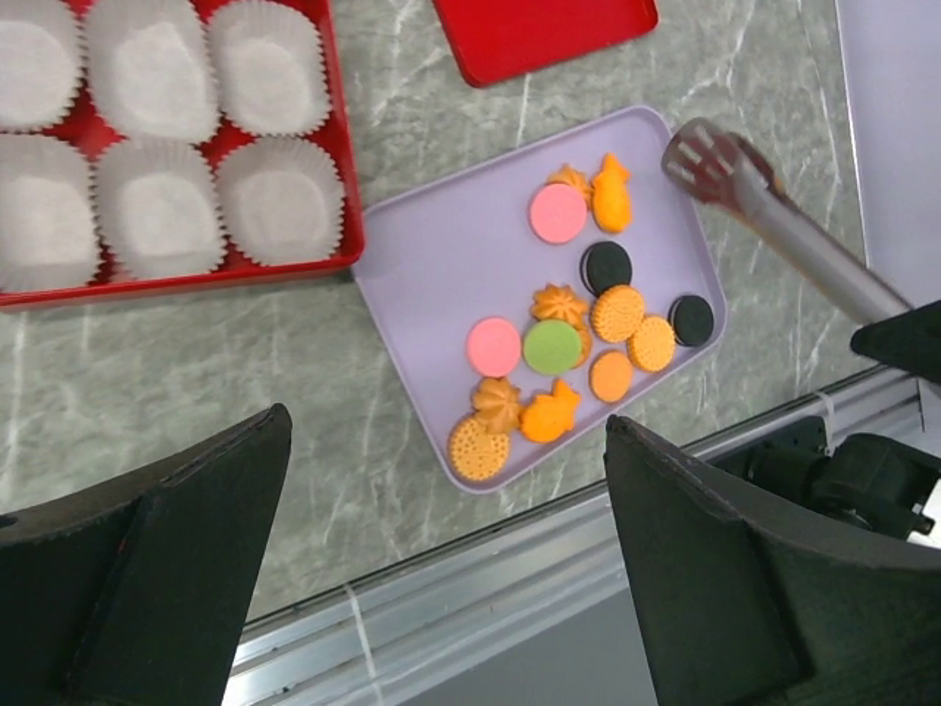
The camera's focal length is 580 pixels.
[request] Quick one: depth of the red box at <83, 128>? I need it in cm. Roughly is fine. Just the number.
[reply] 31
[request] How should I move, left or right, to get my gripper in line with the pink cookie at <560, 209>?
[reply] right
[request] Left/right offset of the small orange cookie at <619, 308> with respect to the end effector? I need it in cm. Roughly is fine. Just the number. Use signs: + is right.
[reply] 12
[request] Left or right: which way must the jaws travel to line up with the red box at <83, 128>?
[reply] left
[request] Distance from the jaw tips to the small orange cookie at <619, 308> along the approach axis? I need it in cm. Roughly is fine. Just the number.
[reply] 24
